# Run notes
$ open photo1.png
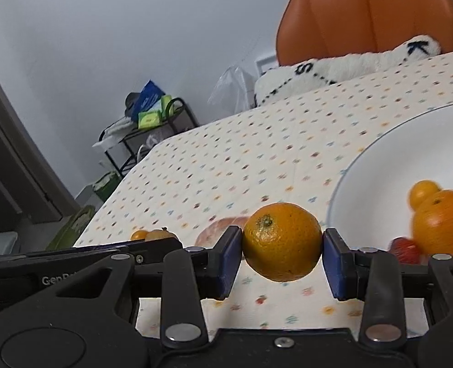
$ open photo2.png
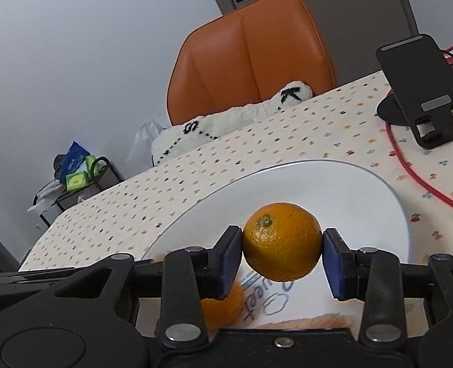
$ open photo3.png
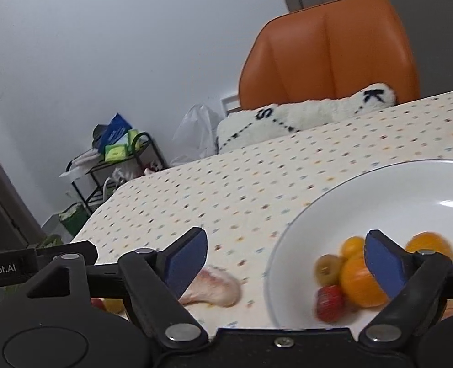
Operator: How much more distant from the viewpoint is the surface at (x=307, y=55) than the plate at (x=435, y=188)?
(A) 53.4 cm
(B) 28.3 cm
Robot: (A) 53.4 cm
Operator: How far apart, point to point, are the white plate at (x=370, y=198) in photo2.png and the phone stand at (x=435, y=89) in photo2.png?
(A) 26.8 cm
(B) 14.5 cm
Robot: (B) 14.5 cm
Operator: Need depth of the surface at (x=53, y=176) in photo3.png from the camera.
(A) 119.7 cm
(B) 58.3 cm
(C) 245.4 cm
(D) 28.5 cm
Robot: (C) 245.4 cm
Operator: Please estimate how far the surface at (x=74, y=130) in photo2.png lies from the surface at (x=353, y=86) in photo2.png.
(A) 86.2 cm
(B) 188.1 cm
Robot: (B) 188.1 cm
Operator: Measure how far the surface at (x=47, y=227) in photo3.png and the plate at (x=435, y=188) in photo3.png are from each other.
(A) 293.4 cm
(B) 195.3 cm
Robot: (A) 293.4 cm
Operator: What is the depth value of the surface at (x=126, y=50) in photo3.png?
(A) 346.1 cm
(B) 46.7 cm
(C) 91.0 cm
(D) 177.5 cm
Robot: (D) 177.5 cm
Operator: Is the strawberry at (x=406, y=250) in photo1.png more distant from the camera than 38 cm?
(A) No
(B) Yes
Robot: (A) No
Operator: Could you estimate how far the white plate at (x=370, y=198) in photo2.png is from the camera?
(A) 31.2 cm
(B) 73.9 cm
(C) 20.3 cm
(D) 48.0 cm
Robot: (C) 20.3 cm
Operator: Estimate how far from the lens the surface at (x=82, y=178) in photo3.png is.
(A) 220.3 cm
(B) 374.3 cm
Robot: (A) 220.3 cm
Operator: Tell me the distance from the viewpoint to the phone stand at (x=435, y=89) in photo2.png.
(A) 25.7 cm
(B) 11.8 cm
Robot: (A) 25.7 cm
